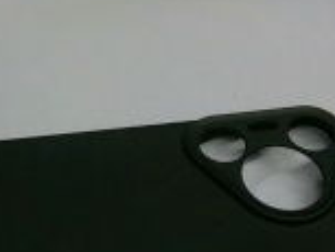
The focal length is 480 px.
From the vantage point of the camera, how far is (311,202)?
0.175 metres

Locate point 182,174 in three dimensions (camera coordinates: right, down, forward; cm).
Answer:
(0.6, 1.7, 17.4)

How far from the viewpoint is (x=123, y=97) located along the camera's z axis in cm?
21.7

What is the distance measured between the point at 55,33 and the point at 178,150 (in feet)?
0.362

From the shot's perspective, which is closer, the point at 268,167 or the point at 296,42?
the point at 268,167

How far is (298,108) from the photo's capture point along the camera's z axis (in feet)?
0.642

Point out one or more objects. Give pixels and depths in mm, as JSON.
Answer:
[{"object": "case", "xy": [143, 233], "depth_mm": 157}]

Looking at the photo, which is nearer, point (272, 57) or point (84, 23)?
point (272, 57)

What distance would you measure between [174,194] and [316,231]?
0.160 feet

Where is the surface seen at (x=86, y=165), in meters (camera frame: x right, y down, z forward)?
(-0.030, 0.014, 0.176)

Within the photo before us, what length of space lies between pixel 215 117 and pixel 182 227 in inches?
2.04

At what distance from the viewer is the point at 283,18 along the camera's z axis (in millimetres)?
261

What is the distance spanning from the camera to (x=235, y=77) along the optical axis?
22.7cm

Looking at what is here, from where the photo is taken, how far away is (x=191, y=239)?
156 mm

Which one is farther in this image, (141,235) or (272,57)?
(272,57)

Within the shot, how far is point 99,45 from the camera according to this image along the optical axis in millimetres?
243

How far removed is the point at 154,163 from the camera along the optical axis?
0.177 metres

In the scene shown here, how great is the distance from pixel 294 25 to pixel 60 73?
128 millimetres
